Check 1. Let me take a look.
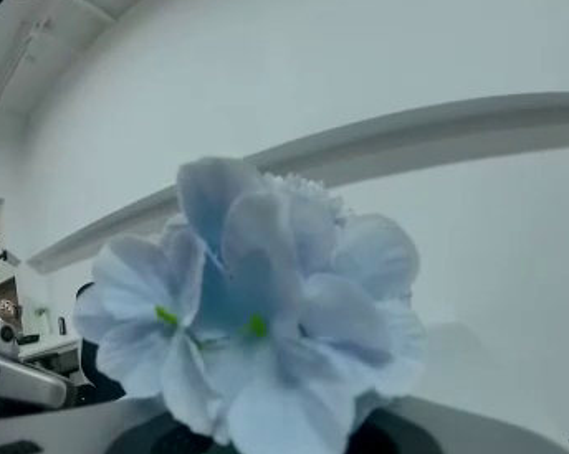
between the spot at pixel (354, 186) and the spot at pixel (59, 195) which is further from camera spot at pixel (59, 195)
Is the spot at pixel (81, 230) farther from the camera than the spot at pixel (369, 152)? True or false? True
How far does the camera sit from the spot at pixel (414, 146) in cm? 84.5
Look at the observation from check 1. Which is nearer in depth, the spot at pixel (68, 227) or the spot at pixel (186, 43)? spot at pixel (186, 43)
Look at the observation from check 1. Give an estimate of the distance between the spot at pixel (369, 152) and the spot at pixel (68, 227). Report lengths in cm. 181.4
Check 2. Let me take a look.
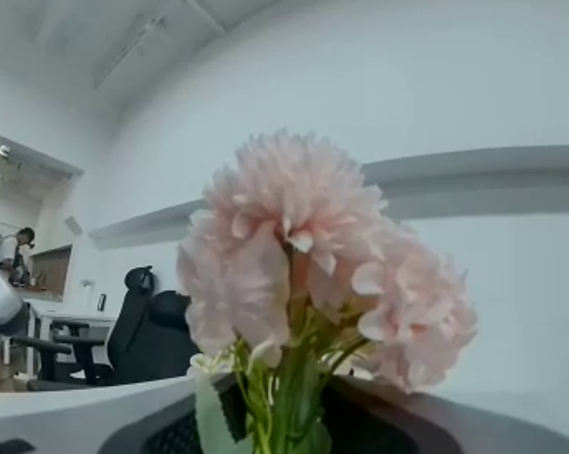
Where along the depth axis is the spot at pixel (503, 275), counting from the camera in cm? 62.5
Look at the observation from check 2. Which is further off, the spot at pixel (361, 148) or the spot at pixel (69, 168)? spot at pixel (69, 168)
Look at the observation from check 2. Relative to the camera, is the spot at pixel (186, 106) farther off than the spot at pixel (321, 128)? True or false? True
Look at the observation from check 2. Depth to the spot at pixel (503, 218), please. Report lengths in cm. 67.3
